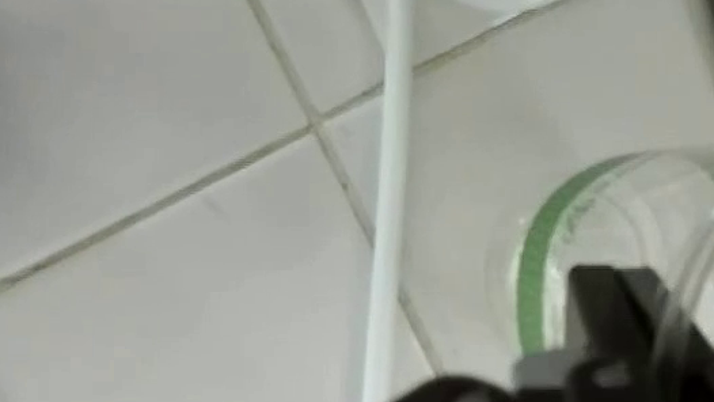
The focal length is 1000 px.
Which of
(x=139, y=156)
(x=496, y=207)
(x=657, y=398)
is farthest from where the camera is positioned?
(x=496, y=207)

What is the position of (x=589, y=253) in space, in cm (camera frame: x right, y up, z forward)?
(6.1, -1.4, 25.8)

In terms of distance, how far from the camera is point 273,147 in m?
0.250

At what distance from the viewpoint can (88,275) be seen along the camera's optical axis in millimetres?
246

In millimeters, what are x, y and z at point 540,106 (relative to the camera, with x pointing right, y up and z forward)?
(49, 25, 262)

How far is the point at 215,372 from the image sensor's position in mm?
255

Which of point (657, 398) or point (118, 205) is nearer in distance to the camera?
point (657, 398)

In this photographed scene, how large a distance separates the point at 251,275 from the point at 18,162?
0.061 metres

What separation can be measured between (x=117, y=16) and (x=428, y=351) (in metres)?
0.115

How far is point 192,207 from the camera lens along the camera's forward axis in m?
0.248

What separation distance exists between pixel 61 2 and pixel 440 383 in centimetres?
15.4

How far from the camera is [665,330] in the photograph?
0.137 metres

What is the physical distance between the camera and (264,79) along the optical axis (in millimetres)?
247

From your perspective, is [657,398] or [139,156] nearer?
[657,398]

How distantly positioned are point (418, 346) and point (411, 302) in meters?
0.013

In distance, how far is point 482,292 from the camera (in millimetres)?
267

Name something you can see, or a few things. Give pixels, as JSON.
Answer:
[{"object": "white plastic hanger", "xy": [386, 190]}]

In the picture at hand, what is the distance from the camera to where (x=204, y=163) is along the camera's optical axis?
0.811 feet
